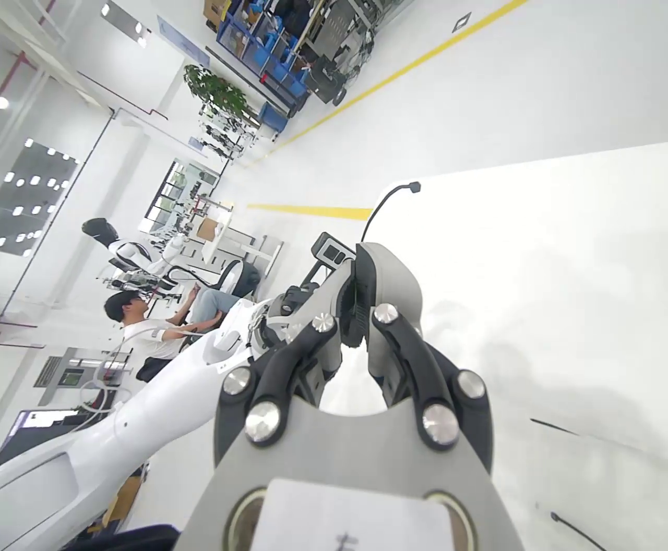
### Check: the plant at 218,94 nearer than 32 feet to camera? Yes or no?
yes

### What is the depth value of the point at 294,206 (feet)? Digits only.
9.4

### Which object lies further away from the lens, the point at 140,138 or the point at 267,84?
point at 140,138

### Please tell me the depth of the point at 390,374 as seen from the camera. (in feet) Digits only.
0.3

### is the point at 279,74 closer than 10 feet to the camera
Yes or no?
no

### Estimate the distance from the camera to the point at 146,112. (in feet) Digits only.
17.0

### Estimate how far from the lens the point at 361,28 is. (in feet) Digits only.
10.5

